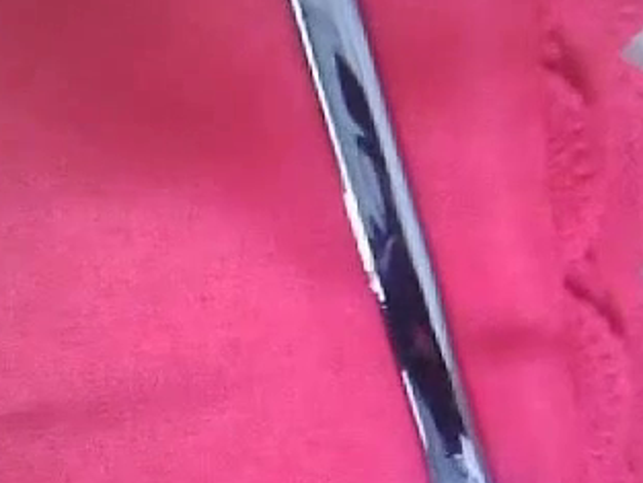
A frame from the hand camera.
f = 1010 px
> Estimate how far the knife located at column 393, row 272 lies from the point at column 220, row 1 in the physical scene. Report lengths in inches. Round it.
2 inches.
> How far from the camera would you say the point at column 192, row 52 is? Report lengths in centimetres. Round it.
16 centimetres.
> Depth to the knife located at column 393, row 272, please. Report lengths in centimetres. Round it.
16 centimetres.
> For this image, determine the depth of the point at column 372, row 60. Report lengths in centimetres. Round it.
16 centimetres.
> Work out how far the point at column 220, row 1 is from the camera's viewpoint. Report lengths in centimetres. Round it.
16 centimetres.
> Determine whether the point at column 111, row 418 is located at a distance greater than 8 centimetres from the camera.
Yep.
